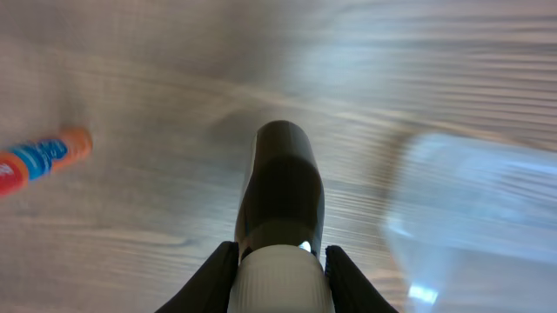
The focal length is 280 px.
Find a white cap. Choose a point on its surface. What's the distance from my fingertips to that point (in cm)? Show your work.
Where the fingertips would meet: pixel (276, 256), depth ≈ 9.5 cm
White cap: pixel (281, 285), depth ≈ 6.9 cm
Ahead = object depth - fingertip depth = 6.9 - 9.5 = -2.6 cm
Right of the fingertips ≈ 0.1 cm
Down from the fingertips ≈ -0.2 cm
Straight-line distance = sqrt(ahead^2 + right^2 + down^2) = sqrt((-2.6)^2 + 0.1^2 + (-0.2)^2) = 2.6 cm
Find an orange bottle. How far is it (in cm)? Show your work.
Position in the image: (33, 157)
Edge pixels: (33, 141), (48, 172)
Size in pixels = sqrt((48 - 33)^2 + (172 - 141)^2) = 34 px
Real size ≈ 2.4 cm
Depth = focal length * real size / size in pixels = 280 * 2.4 / 34 = 19.8 cm
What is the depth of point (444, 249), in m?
0.295
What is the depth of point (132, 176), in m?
0.268
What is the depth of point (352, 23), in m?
0.226
